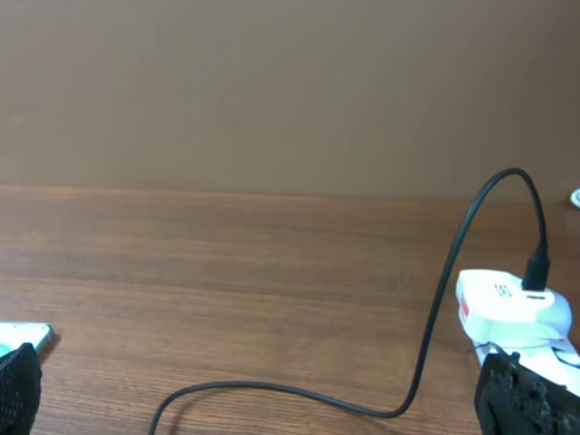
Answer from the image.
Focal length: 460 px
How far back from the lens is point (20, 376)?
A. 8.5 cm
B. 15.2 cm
A.

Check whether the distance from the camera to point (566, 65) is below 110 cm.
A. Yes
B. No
A.

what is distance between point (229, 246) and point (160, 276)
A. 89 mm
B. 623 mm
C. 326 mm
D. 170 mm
A.

